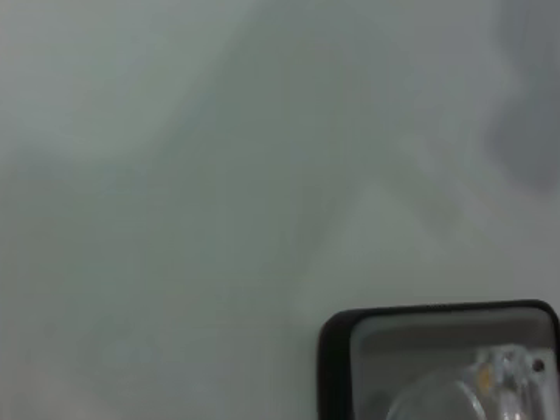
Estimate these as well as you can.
Depth to the spot at pixel [304, 148], please. A rough figure will do. -> approx. 24 centimeters
Camera distance of the spot at pixel [205, 65]? A rough figure will do. -> approx. 23 centimeters
In terms of depth, which comes first from the camera: the spot at pixel [307, 132] or the spot at pixel [514, 24]? -> the spot at pixel [307, 132]
distance from camera to the spot at pixel [238, 383]? A rough figure will do. -> approx. 22 centimeters
